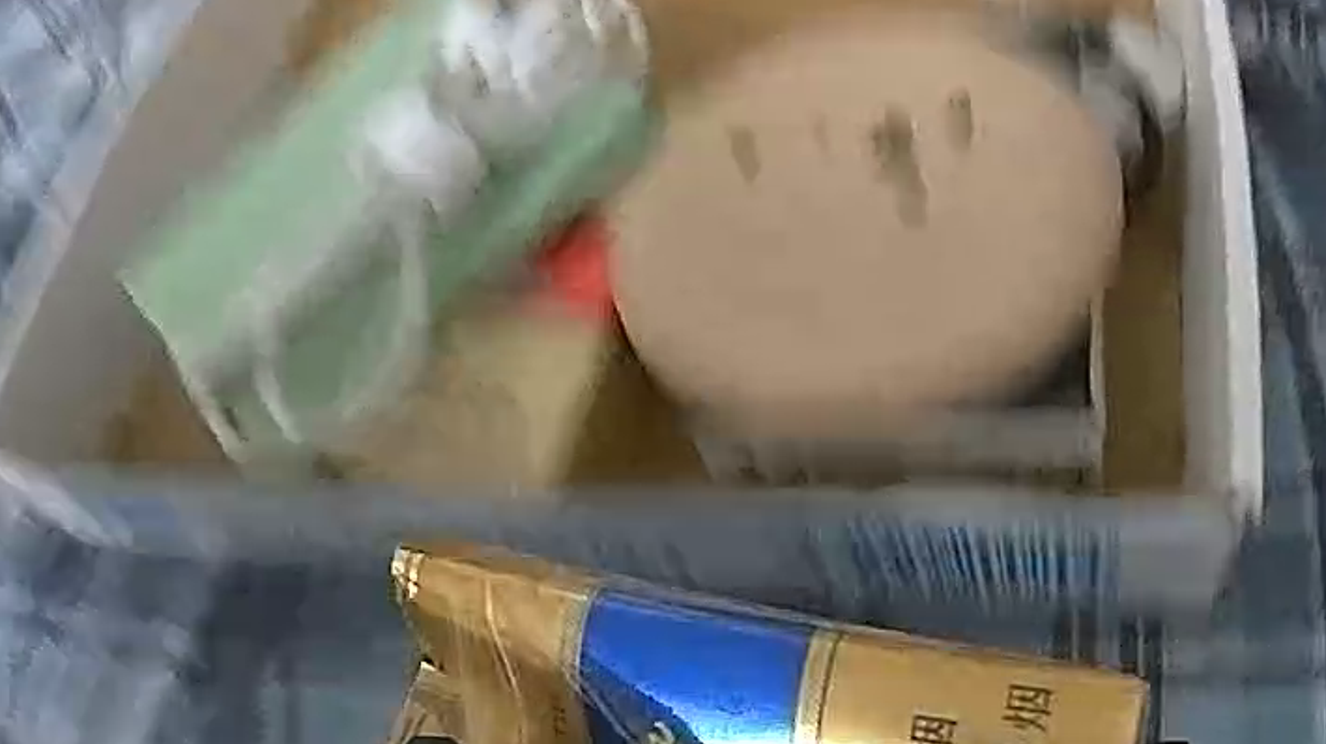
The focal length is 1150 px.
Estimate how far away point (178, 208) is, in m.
0.26
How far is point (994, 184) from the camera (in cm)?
16.8
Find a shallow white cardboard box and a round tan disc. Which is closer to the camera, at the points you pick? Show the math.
Shallow white cardboard box: pixel (58, 363), depth ≈ 22.4 cm
Round tan disc: pixel (879, 219), depth ≈ 17.0 cm
Comparison: 17.0 < 22.4
Answer: round tan disc
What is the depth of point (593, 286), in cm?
19.6
